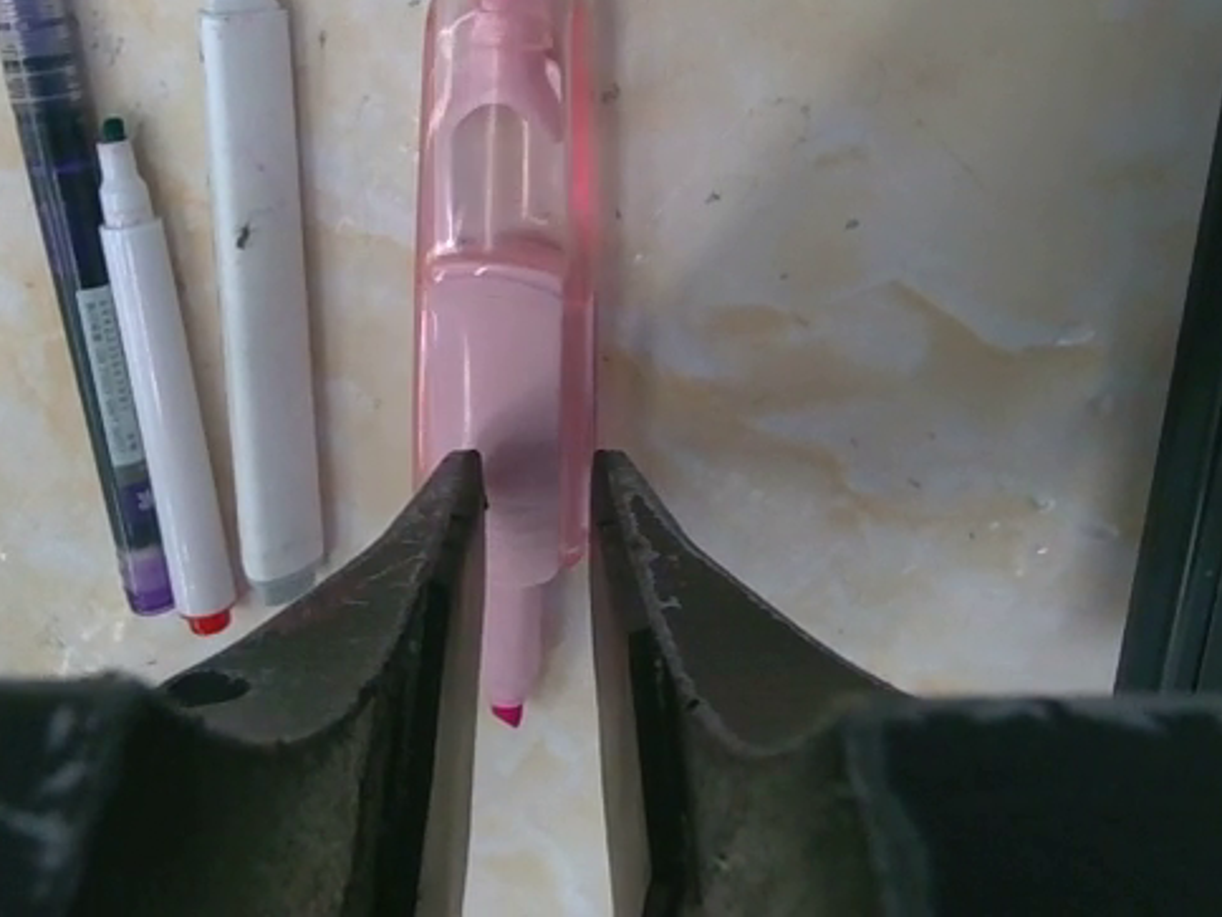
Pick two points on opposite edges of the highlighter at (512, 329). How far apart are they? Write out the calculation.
Real size ≈ 2.5 cm
Edges: (417, 327), (597, 332)
Size in the image = √((597 - 417)² + (332 - 327)²) = 180 px
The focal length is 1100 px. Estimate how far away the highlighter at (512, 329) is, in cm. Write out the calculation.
Distance = focal length · real size / size in the image = 1100 · 2.5 / 180 = 15.3 cm
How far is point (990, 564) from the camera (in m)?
0.155
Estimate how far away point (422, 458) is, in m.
0.159
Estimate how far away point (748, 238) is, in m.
0.147
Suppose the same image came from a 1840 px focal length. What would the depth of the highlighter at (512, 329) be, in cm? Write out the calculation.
Distance = focal length · real size / size in the image = 1840 · 2.5 / 180 = 25.6 cm
